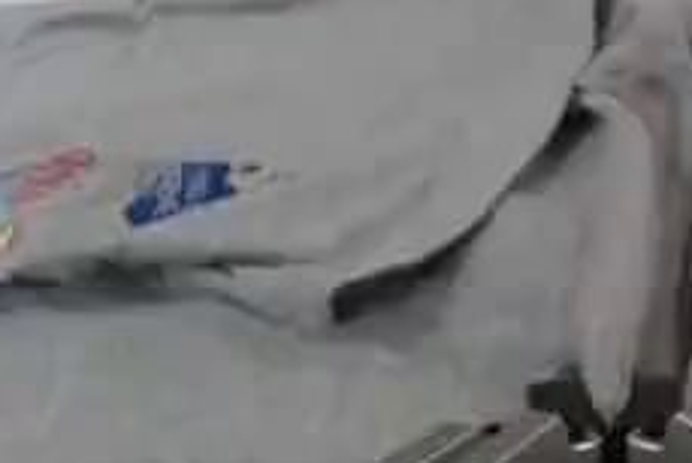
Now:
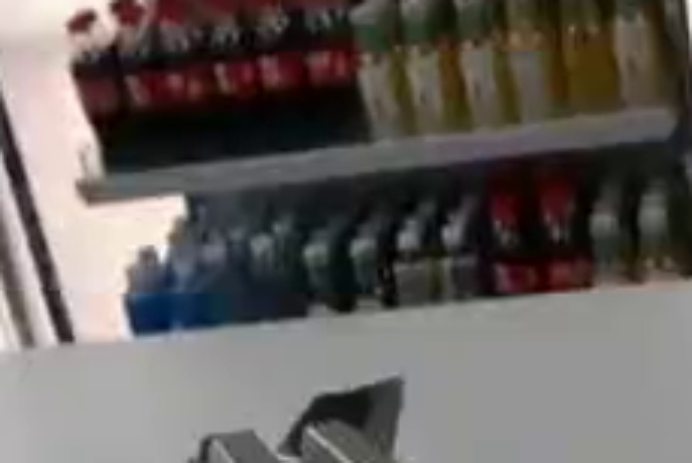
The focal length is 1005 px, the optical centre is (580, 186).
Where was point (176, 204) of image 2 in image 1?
out of view
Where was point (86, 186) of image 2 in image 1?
out of view
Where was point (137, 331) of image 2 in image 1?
out of view
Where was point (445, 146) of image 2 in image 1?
out of view
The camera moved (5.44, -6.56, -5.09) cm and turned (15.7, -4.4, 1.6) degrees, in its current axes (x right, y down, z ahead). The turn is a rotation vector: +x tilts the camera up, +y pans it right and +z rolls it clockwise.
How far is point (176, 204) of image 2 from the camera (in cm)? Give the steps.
Same point in image 1: out of view, so can't triangulate
Estimated depth ≈ 217.9 cm
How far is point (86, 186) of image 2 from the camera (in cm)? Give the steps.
Same point in image 1: out of view, so can't triangulate
Estimated depth ≈ 148.5 cm
